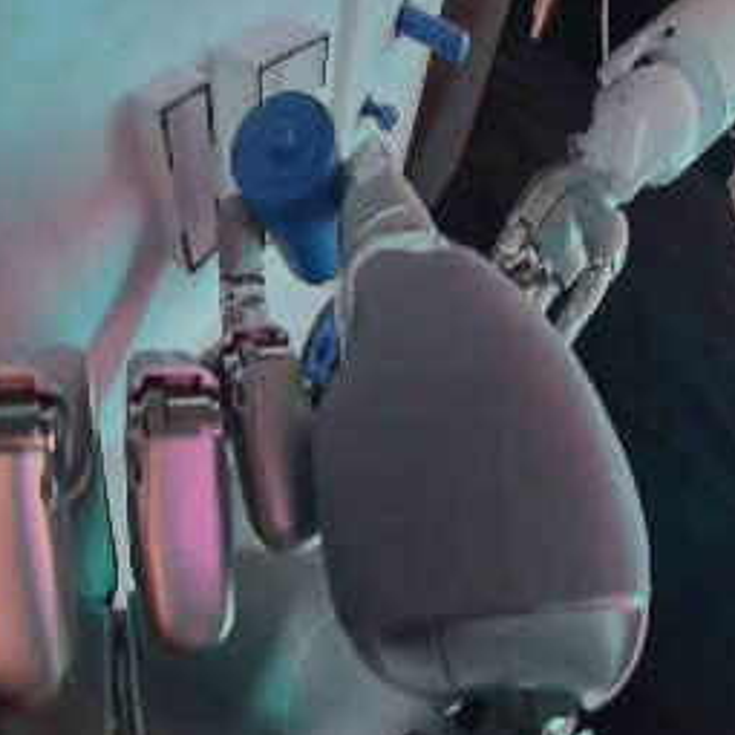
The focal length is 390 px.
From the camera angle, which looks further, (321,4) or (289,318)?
(289,318)

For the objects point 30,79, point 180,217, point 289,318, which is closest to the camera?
point 30,79

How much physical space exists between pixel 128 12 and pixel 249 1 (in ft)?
0.156

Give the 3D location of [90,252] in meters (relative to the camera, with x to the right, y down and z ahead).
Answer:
(-0.084, -0.027, 0.096)

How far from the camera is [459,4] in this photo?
0.295 meters

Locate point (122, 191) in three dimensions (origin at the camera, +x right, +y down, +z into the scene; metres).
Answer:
(-0.074, -0.042, 0.098)

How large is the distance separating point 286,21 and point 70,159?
9.1cm

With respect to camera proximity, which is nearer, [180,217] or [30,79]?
[30,79]

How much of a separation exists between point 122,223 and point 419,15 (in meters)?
0.183

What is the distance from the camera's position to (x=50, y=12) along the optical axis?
52 mm

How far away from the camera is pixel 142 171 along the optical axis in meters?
0.101

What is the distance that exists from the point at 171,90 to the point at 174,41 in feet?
0.045

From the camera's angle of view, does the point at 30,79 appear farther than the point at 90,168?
No

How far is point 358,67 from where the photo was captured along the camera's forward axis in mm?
177

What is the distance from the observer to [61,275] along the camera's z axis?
0.090m

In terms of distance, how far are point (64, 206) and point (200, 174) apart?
0.044 meters

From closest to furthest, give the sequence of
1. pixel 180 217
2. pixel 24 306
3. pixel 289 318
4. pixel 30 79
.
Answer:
pixel 30 79
pixel 24 306
pixel 180 217
pixel 289 318

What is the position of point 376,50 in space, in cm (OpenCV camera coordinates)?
(0.8, -14.0, 18.6)

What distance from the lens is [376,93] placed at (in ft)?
0.701

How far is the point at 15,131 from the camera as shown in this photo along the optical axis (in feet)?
0.193

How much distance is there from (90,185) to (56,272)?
0.076ft

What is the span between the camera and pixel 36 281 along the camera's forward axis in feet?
0.269

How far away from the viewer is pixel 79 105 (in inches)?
2.80
